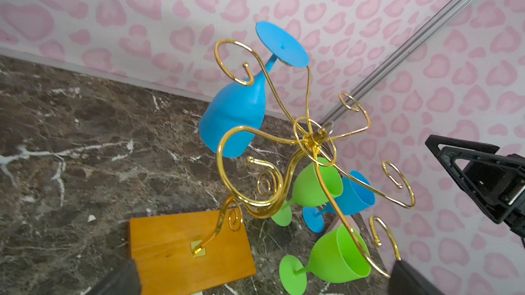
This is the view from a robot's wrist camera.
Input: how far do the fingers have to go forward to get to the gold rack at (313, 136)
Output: 17 centimeters
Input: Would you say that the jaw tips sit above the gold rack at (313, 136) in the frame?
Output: no
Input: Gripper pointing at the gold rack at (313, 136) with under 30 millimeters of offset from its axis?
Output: no
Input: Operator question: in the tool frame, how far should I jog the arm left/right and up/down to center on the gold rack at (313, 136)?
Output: right 6 centimeters and down 4 centimeters
